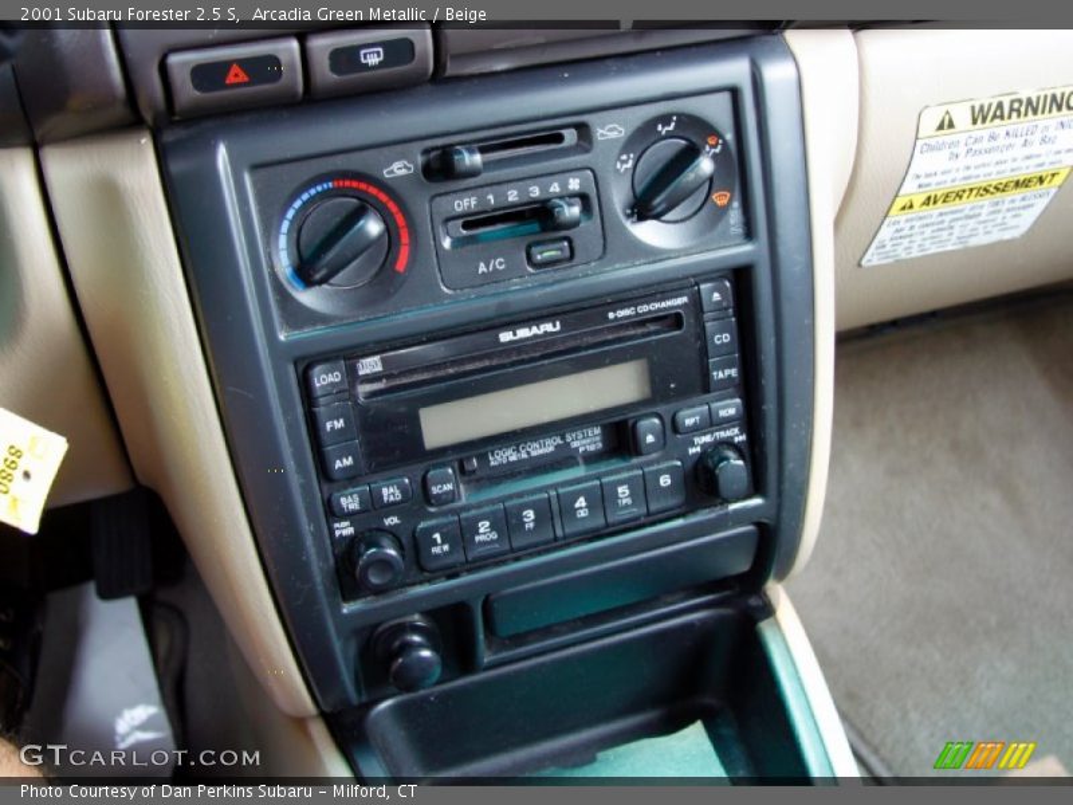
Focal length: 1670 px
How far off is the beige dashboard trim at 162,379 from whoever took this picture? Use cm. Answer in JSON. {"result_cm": 65.7}
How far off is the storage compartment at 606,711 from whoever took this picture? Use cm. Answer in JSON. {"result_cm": 80.6}
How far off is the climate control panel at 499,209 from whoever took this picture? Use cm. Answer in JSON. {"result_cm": 66.3}
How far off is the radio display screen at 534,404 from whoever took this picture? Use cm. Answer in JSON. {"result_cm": 69.7}
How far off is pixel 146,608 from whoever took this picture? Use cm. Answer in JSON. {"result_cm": 107.7}
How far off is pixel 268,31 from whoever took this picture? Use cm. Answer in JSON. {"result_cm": 60.7}
